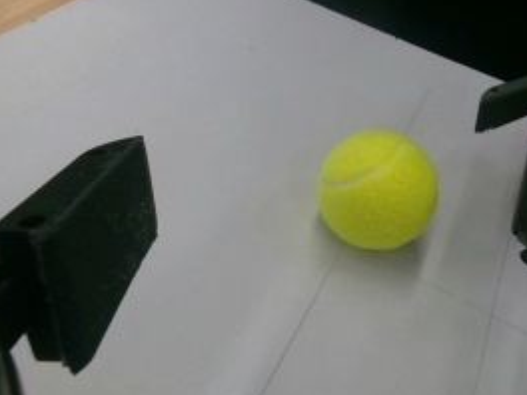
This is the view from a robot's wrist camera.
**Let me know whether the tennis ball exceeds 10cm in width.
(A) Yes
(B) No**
(B)

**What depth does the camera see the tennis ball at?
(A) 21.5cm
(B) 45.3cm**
(A)

